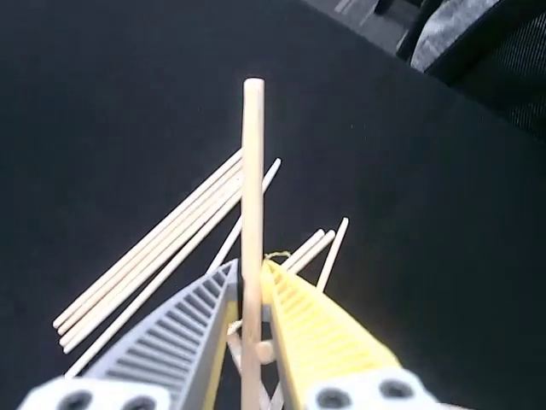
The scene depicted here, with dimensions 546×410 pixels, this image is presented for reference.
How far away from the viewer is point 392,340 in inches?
11.41

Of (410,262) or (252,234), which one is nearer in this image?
(252,234)

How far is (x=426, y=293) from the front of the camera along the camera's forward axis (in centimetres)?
29.9

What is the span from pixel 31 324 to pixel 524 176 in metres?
0.40

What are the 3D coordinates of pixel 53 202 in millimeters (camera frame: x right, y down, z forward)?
(-157, 1, 291)

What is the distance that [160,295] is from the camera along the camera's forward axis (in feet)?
0.93

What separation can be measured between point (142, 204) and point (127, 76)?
0.11 m

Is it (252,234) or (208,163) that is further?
(208,163)

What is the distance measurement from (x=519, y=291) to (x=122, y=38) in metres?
0.38

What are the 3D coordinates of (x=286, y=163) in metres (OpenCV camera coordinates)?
(0.018, -0.030, 0.314)

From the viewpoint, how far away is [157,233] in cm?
29.2

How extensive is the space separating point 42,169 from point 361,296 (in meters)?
0.26

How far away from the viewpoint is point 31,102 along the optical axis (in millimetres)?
307

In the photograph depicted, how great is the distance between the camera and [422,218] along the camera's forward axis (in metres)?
0.31

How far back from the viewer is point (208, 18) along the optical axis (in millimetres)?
338

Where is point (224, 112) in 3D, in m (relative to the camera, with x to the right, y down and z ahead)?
(-0.032, -0.073, 0.320)

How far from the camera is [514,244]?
316mm

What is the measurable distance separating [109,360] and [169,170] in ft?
0.77

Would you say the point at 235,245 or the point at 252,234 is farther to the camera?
the point at 235,245

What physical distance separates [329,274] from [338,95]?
0.15m

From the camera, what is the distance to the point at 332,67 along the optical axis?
1.105 feet
